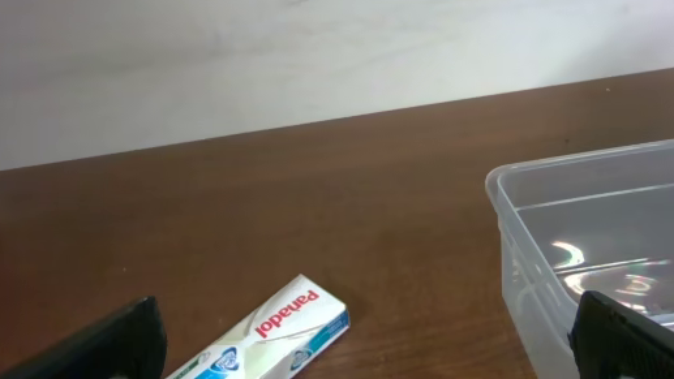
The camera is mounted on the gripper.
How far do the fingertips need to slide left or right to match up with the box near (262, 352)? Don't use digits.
seven centimetres left

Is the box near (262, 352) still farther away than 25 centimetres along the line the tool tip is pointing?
no

